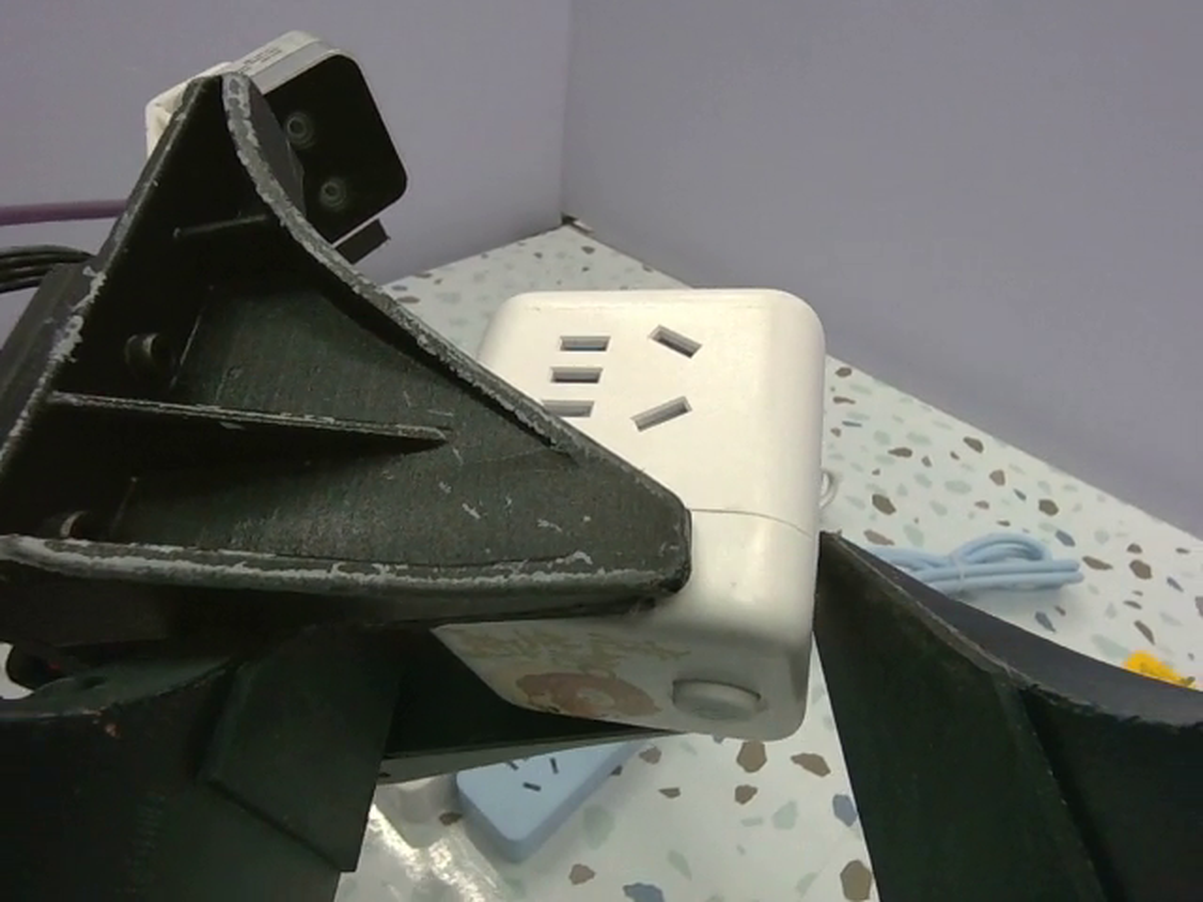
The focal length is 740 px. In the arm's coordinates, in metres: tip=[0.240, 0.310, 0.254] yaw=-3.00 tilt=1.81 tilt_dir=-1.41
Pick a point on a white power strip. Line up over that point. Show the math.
White power strip: at (696, 384)
Where the gripper would land: (609, 551)
Gap right in the picture ≈ 0.009 m
Gap up in the picture ≈ -0.019 m (measured in the arm's xy plane; from this camera angle, the point appears above the landing spot)
Picture right, in the arm's axes = (cos(yaw), sin(yaw)) = (cos(-3.00), sin(-3.00)) = (-0.990, -0.141)
Picture up, in the arm's axes = (-sin(yaw), cos(yaw)) = (0.141, -0.990)
Move = gap right × picture right + gap up × picture up = 0.009 × (-0.990, -0.141) + (-0.019) × (0.141, -0.990) = (-0.012, 0.018) m
New position = tip + move = (0.240, 0.310) + (-0.012, 0.018) = (0.228, 0.328) m
Length of the move = √((-0.012)² + 0.018²) = 0.022 m
Lined up to begin with (within 0.02 m)? 0.022 ≥ 0.02, so no
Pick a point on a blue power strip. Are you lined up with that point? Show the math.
Blue power strip: at (515, 803)
Where the gripper would land: (609, 551)
Gap right in the picture ≈ -0.026 m
Gap up in the picture ≈ 0.059 m (measured in the arm's xy plane; from this camera angle, the point appears below the landing spot)
Picture right, in the arm's axes = (cos(yaw), sin(yaw)) = (cos(-3.00), sin(-3.00)) = (-0.990, -0.141)
Picture up, in the arm's axes = (-sin(yaw), cos(yaw)) = (0.141, -0.990)
Move = gap right × picture right + gap up × picture up = -0.026 × (-0.990, -0.141) + 0.059 × (0.141, -0.990) = (0.034, -0.055) m
New position = tip + move = (0.240, 0.310) + (0.034, -0.055) = (0.274, 0.255) m
Length of the move = √(0.034² + (-0.055)²) = 0.065 m
Lined up (within 0.02 m)? 0.065 ≥ 0.02, so no
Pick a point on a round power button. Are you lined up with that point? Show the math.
Round power button: at (703, 699)
Where the gripper would land: (609, 551)
Gap right in the picture ≈ 0.012 m
Gap up in the picture ≈ -0.048 m
Picture right, in the arm's axes = (cos(yaw), sin(yaw)) = (cos(-3.00), sin(-3.00)) = (-0.990, -0.141)
Picture up, in the arm's axes = (-sin(yaw), cos(yaw)) = (0.141, -0.990)
Move = gap right × picture right + gap up × picture up = 0.012 × (-0.990, -0.141) + (-0.048) × (0.141, -0.990) = (-0.019, 0.046) m
New position = tip + move = (0.240, 0.310) + (-0.019, 0.046) = (0.221, 0.356) m
Length of the move = √((-0.019)² + 0.046²) = 0.050 m
Lined up (within 0.02 m)? 0.050 ≥ 0.02, so no
